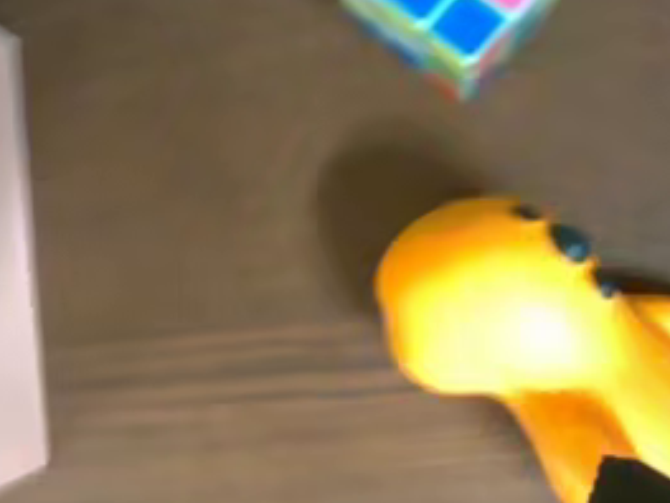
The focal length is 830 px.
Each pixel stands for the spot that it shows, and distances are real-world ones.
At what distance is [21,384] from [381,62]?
191 mm

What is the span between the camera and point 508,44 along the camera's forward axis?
0.299 m

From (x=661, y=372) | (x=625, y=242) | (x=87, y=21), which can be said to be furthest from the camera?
(x=87, y=21)

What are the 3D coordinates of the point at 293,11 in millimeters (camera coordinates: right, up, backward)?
(-17, 96, -330)

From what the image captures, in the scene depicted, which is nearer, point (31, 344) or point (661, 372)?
point (661, 372)

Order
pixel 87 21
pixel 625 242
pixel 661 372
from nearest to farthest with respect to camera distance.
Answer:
1. pixel 661 372
2. pixel 625 242
3. pixel 87 21

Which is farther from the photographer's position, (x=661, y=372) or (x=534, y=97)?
(x=534, y=97)

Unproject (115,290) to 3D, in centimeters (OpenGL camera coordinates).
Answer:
(-9.0, -1.7, -33.1)

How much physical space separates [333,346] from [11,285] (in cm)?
13.0

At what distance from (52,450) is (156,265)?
89 mm

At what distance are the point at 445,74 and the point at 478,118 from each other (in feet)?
0.101

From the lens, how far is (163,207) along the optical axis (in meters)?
0.331

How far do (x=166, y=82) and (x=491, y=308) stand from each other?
6.36 inches

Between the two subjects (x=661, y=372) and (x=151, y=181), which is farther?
(x=151, y=181)

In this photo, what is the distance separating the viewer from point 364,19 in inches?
11.94

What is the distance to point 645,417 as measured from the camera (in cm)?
25.2

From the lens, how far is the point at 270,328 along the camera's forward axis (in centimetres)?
32.5

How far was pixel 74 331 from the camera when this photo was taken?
33.2cm

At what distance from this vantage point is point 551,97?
12.61 inches

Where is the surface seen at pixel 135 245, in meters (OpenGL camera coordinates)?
(-0.082, 0.002, -0.331)

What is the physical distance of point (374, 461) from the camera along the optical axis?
320 millimetres

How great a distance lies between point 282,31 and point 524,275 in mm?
141

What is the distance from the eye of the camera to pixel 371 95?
326 mm
